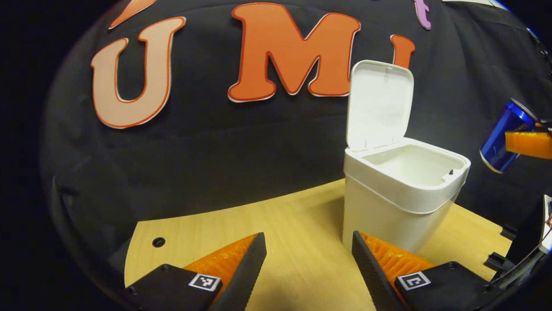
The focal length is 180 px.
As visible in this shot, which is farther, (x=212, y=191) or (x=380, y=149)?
(x=212, y=191)

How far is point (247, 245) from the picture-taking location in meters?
0.124

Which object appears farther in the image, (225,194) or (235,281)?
(225,194)

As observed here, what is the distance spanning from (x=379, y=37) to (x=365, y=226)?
63.6 cm

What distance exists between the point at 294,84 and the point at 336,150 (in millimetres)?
276

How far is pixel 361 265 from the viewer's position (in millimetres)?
100

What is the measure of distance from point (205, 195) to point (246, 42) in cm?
48.3

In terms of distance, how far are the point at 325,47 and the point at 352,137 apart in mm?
307

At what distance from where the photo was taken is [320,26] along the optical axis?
0.361 m

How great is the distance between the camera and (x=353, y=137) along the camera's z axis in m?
0.314

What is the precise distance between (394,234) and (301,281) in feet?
0.844

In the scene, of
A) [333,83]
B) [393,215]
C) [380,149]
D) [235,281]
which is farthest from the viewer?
[333,83]

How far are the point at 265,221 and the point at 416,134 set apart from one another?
735mm

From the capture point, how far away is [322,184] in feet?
2.057

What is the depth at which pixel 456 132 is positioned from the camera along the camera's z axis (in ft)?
1.717

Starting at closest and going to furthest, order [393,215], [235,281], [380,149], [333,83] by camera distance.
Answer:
[235,281], [393,215], [380,149], [333,83]

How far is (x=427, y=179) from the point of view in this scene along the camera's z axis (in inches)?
11.47

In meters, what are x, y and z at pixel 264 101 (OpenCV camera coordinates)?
(-0.032, -0.152, 0.431)

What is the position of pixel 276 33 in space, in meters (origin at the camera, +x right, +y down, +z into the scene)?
(-0.016, -0.338, 0.353)

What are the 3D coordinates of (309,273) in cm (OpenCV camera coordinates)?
(6.5, 31.6, 33.8)

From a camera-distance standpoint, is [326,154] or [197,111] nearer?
[197,111]

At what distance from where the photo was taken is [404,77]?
0.276 metres

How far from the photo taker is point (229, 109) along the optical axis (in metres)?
0.416
